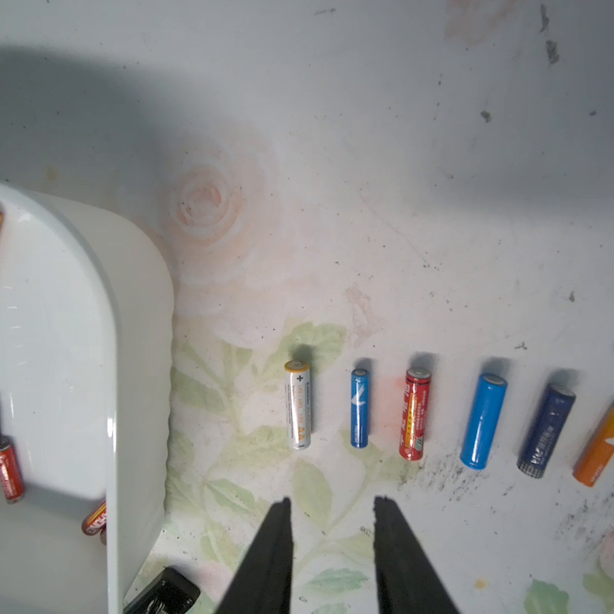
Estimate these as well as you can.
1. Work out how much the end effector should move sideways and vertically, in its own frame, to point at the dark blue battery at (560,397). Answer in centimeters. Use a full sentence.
Move the gripper 11.9 centimetres to the right and 2.5 centimetres down.
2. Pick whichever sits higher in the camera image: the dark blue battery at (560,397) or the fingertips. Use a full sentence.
The dark blue battery at (560,397) is higher in the camera image.
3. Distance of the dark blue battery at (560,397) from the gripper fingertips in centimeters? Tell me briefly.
About 14.4 centimetres straight-line.
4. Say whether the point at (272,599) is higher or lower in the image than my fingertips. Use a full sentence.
The point at (272,599) is lower in the image.
